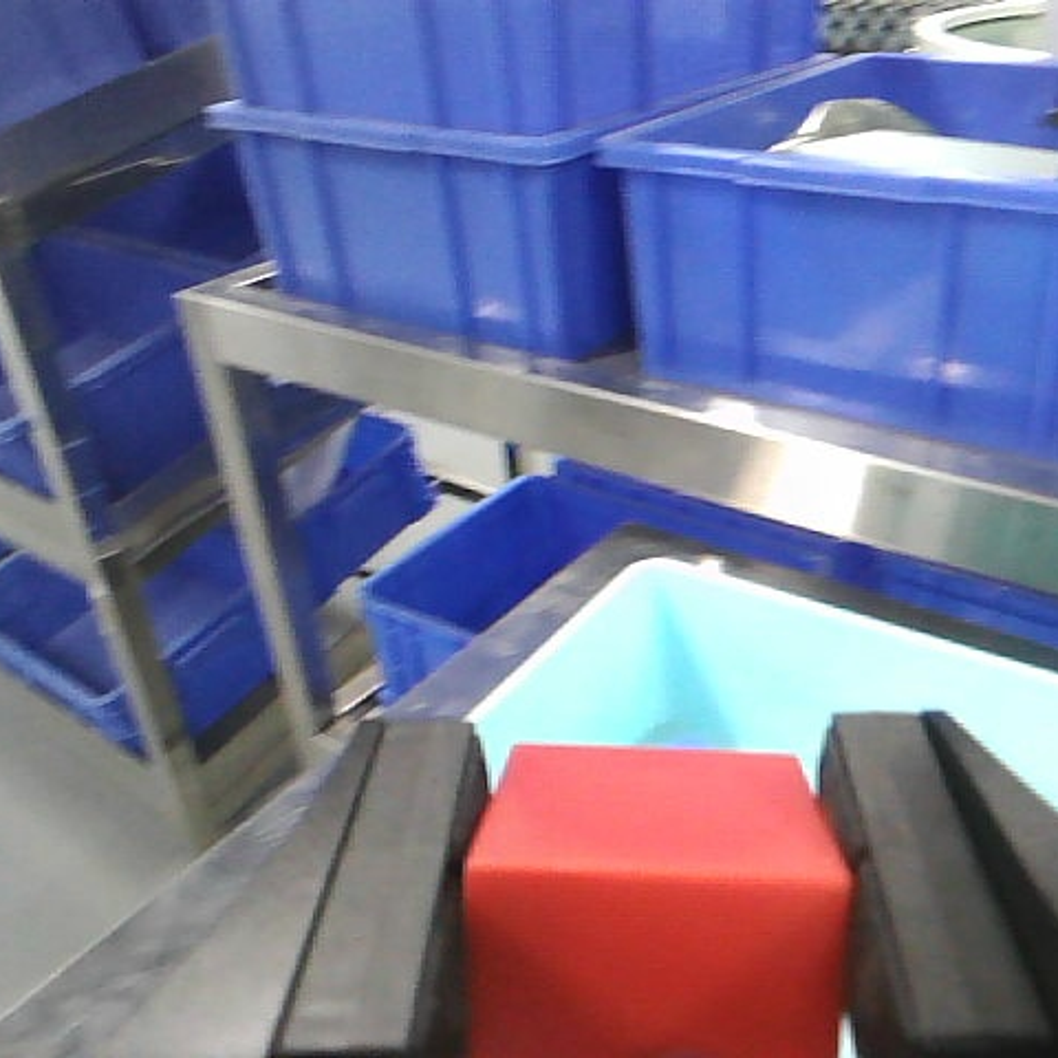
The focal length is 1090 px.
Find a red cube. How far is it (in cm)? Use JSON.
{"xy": [660, 891], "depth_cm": 9.4}
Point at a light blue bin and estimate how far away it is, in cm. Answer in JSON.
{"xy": [684, 655], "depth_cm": 52.2}
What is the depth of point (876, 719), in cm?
10.9
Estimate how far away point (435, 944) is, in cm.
8.2
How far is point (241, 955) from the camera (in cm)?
8.0
